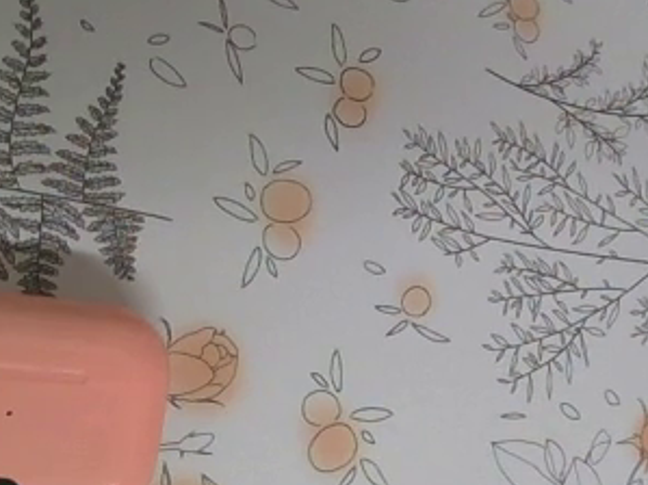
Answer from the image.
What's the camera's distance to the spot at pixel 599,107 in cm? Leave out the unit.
24.8
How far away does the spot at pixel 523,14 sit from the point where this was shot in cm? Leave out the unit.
24.2
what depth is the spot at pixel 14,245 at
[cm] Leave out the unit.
18.8
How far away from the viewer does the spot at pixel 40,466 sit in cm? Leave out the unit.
16.9
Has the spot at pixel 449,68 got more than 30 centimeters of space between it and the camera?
no
